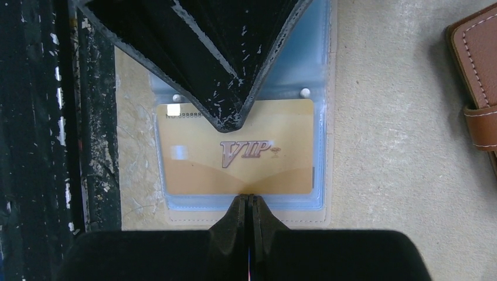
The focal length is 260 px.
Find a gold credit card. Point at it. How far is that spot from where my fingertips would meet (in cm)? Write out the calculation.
Where the fingertips would meet: pixel (249, 189), depth ≈ 14.8 cm
Gold credit card: pixel (252, 160), depth ≈ 14.3 cm
Ahead = object depth - fingertip depth = 14.3 - 14.8 = -0.5 cm
Right of the fingertips ≈ 0.2 cm
Down from the fingertips ≈ -1.7 cm
Distance = sqrt(ahead^2 + right^2 + down^2) = sqrt((-0.5)^2 + 0.2^2 + (-1.7)^2) = 1.8 cm
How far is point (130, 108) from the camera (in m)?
0.16
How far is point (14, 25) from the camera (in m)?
0.15
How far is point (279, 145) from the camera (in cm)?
14.0
